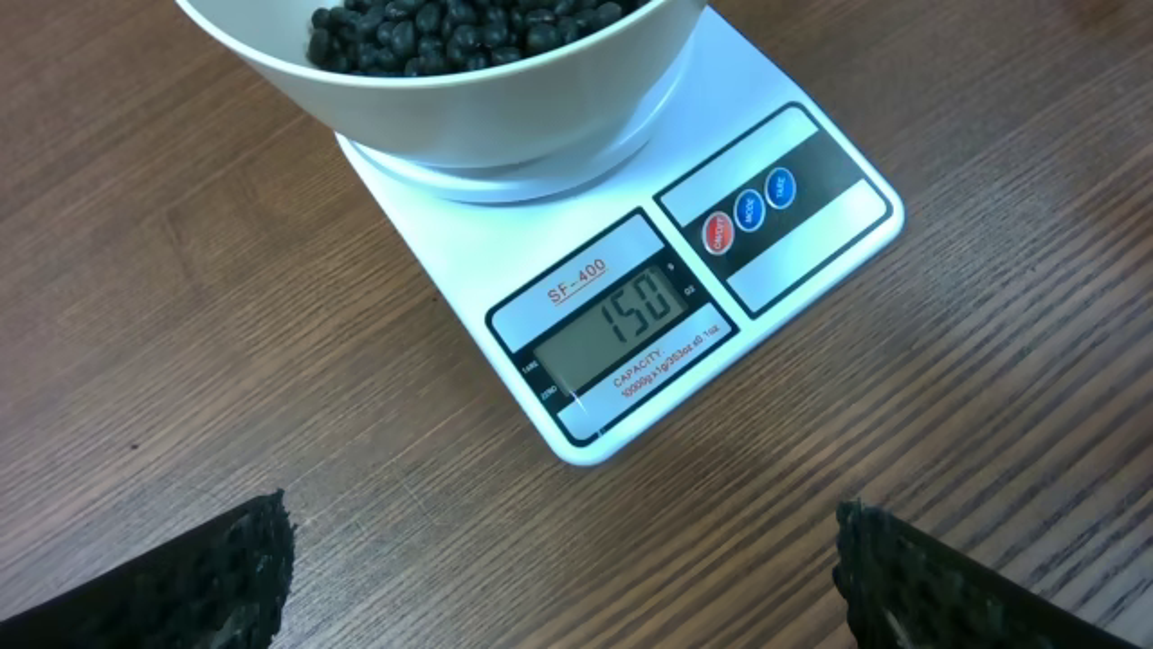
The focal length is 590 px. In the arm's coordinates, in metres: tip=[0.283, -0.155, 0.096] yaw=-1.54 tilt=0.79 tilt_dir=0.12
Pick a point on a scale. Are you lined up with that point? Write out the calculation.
Scale: at (791, 235)
Going straight down, the gripper lands at: (605, 530)
Offset right in the picture ≈ 0.067 m
Offset up in the picture ≈ 0.097 m
Picture right, in the arm's axes = (cos(yaw), sin(yaw)) = (cos(-1.54), sin(-1.54)) = (0.031, -1.000)
Picture up, in the arm's axes = (-sin(yaw), cos(yaw)) = (1.000, 0.031)
Move = offset right · picture right + offset up · picture up = 0.067 · (0.031, -1.000) + 0.097 · (1.000, 0.031) = (0.099, -0.064) m
New position = tip + move = (0.283, -0.155) + (0.099, -0.064) = (0.382, -0.219) m
Distance to move = √(0.099² + (-0.064)²) = 0.118 m
Lined up (within 0.02 m)? 0.118 ≥ 0.02, so no
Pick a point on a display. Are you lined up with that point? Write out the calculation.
Display: at (620, 325)
Going straight down, the gripper lands at: (605, 530)
Offset right in the picture ≈ 0.007 m
Offset up in the picture ≈ 0.065 m
Picture right, in the arm's axes = (cos(yaw), sin(yaw)) = (cos(-1.54), sin(-1.54)) = (0.031, -1.000)
Picture up, in the arm's axes = (-sin(yaw), cos(yaw)) = (1.000, 0.031)
Move = offset right · picture right + offset up · picture up = 0.007 · (0.031, -1.000) + 0.065 · (1.000, 0.031) = (0.065, -0.005) m
New position = tip + move = (0.283, -0.155) + (0.065, -0.005) = (0.348, -0.160) m
Distance to move = √(0.065² + (-0.005)²) = 0.065 m
Lined up (within 0.02 m)? 0.065 ≥ 0.02, so no
